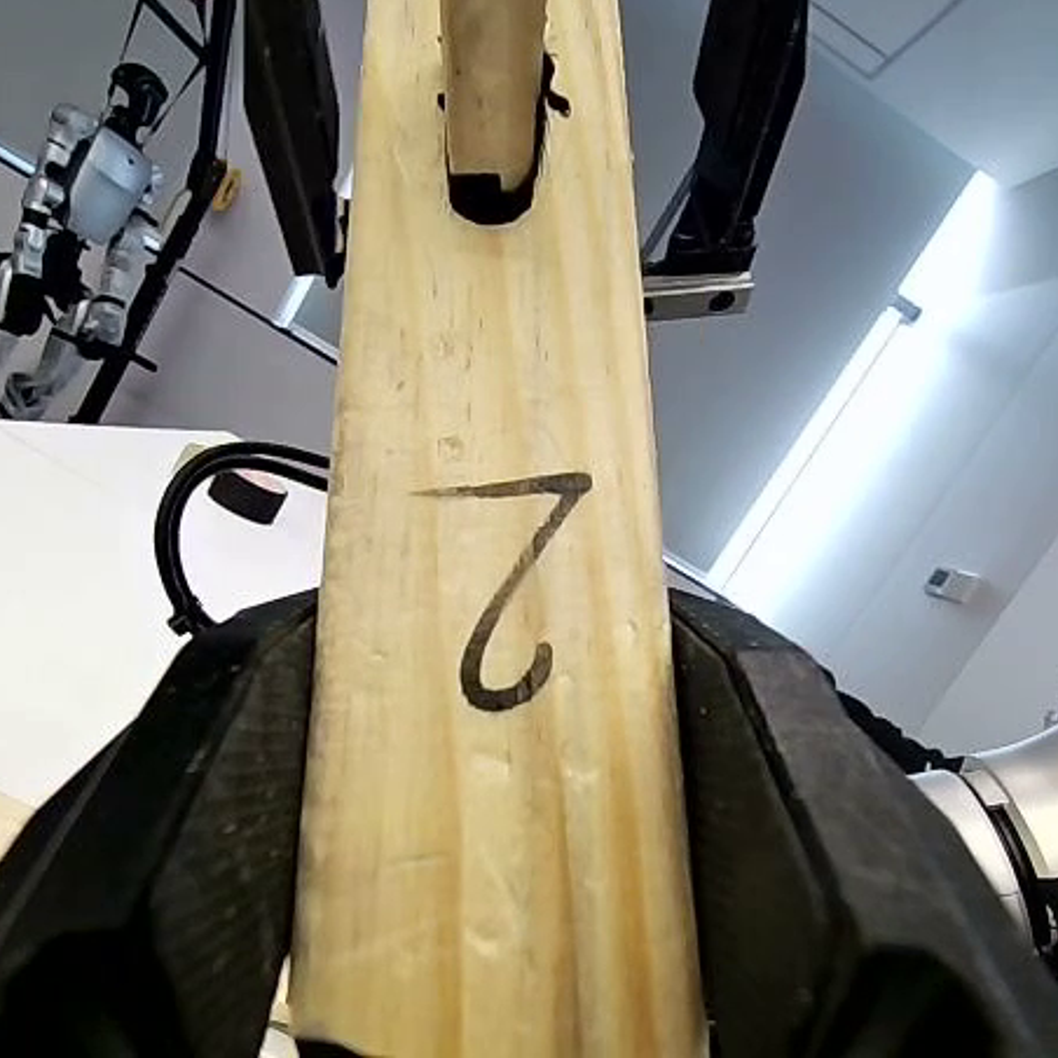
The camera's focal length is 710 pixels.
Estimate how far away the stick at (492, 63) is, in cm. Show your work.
Real span ≈ 1.2 cm
Opposite edges: (445, 63), (541, 63)
Span in the image = 541 − 445 = 96 px
Distance from the camera = focal length × real span ÷ span in the image = 710 × 1.2 ÷ 96 = 8.9 cm
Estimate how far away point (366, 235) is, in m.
0.104
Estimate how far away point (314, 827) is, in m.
0.075
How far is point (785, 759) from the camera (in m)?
0.060
